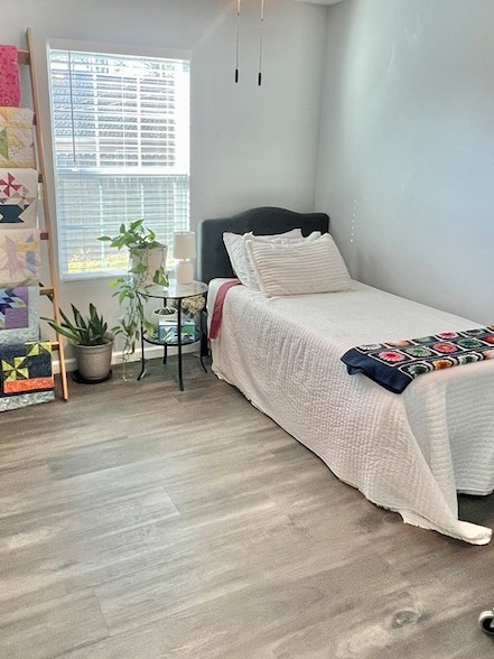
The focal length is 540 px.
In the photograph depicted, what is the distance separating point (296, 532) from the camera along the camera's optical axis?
221 cm

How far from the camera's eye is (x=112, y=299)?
359 centimetres

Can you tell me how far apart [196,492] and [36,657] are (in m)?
0.92

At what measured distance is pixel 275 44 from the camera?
3.66 m

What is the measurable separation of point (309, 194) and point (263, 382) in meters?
1.77

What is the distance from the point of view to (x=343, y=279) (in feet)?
11.4

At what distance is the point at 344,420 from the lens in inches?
98.1

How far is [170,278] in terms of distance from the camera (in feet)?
11.9

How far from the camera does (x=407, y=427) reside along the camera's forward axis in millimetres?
2215

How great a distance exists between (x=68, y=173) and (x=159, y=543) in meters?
2.29

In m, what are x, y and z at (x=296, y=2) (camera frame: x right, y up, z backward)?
(0.34, 2.27, -3.63)

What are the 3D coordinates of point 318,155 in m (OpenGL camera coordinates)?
(0.54, 1.34, -4.08)

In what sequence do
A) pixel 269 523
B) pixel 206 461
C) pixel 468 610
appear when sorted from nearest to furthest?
pixel 468 610, pixel 269 523, pixel 206 461

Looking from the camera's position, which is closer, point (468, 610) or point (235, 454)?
point (468, 610)

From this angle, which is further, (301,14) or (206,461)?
(301,14)

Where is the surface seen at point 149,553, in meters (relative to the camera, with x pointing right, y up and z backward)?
(-0.37, -0.85, -2.07)

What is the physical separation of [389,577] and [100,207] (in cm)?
264

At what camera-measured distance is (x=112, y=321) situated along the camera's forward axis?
364 cm

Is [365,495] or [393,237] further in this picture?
[393,237]

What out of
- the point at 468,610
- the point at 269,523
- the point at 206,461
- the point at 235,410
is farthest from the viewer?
the point at 235,410

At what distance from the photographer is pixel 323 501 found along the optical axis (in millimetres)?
2419

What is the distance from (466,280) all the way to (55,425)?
2435 mm

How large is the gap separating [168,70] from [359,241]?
5.73 ft
